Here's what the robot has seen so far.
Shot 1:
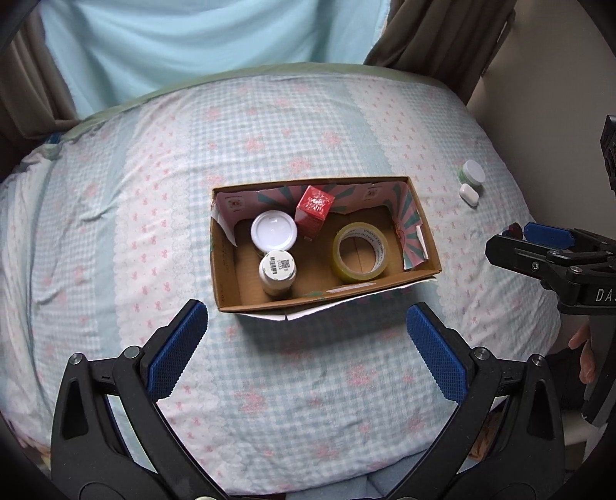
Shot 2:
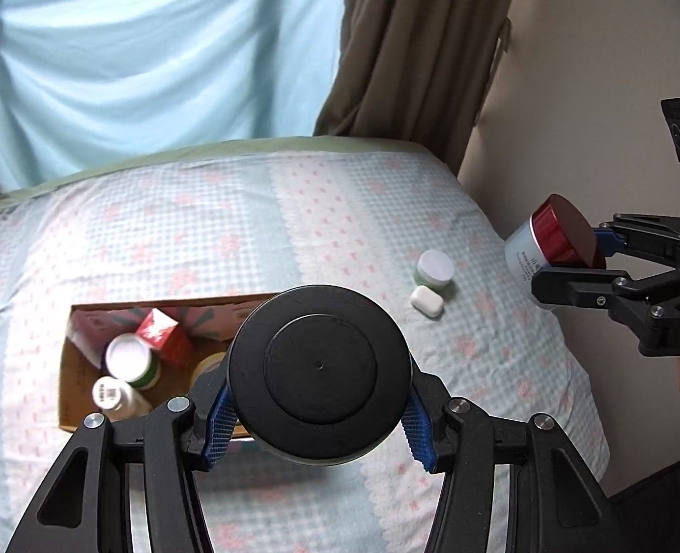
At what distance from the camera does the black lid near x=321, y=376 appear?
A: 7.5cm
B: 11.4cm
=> A
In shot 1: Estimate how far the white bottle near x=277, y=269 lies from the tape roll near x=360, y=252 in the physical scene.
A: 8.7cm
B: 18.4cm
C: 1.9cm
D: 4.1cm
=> B
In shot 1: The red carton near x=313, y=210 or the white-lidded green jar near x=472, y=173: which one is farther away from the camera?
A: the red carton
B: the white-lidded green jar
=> B
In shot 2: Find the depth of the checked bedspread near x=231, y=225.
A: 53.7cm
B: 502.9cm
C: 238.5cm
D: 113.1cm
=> A
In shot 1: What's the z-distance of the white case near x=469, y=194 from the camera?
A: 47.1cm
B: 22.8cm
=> A
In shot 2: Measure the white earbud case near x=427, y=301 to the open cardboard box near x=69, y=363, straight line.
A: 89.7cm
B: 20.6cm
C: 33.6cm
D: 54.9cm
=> D
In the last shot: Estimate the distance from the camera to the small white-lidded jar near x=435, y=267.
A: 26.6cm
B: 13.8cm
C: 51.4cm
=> C
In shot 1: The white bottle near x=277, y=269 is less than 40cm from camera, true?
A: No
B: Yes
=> B
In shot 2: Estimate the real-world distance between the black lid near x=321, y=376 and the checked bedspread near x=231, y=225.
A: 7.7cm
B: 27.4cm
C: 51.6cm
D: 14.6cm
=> C
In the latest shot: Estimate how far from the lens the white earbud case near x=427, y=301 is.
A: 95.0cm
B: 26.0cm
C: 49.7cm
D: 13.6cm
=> C
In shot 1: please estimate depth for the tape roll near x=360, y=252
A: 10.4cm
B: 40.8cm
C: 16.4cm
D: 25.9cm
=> B
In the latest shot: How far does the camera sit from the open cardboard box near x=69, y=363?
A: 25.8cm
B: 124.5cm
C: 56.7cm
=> A
